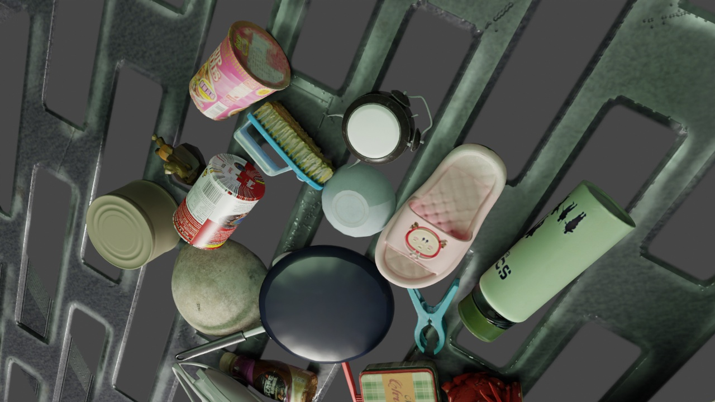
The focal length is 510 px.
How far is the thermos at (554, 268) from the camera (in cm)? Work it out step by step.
Edges: (469, 332), (616, 202)
True size across the view ≈ 24.0 cm
Size in pixels = √((616 − 469)² + (332 − 202)²) = 196 px
Distance = focal length × true size ÷ size in pixels = 510 × 24.0 ÷ 196 = 62.4 cm
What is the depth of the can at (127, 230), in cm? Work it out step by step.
Edges: (85, 229), (176, 229)
True size across the view ≈ 14.3 cm
Size in pixels = 176 − 85 = 91 px
Distance = focal length × true size ÷ size in pixels = 510 × 14.3 ÷ 91 = 80.1 cm
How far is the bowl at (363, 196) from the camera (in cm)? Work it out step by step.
Edges: (321, 198), (395, 198)
True size across the view ≈ 10.1 cm
Size in pixels = 395 − 321 = 74 px
Distance = focal length × true size ÷ size in pixels = 510 × 10.1 ÷ 74 = 69.6 cm
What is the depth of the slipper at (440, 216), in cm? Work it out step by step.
Edges: (493, 151), (391, 283)
True size across the view ≈ 21.3 cm
Size in pixels = √((493 − 391)² + (283 − 151)²) = 167 px
Distance = focal length × true size ÷ size in pixels = 510 × 21.3 ÷ 167 = 65.0 cm
